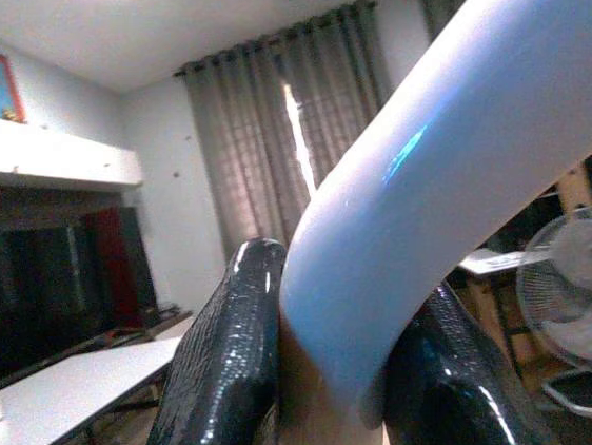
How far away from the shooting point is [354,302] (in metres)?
0.062

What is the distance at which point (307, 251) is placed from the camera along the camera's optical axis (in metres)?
0.065

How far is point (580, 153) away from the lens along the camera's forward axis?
0.064 meters

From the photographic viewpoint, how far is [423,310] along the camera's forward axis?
66 mm

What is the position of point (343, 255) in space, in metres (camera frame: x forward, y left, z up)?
(0.061, -0.007, -0.005)

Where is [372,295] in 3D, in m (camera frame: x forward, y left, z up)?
(0.061, -0.011, -0.010)

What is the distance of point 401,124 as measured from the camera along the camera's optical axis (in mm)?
60

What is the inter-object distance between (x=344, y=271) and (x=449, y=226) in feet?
0.052

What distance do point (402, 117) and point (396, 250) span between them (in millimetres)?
19

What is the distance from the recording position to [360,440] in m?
0.073

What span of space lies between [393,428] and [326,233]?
3.3 cm

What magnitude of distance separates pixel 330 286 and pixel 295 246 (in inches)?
0.40

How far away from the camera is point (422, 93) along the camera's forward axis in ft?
0.200

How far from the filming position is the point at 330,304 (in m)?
0.063

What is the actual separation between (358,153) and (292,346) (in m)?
0.032

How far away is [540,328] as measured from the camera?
106.9cm

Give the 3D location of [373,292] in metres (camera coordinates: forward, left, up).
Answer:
(0.061, -0.011, -0.010)
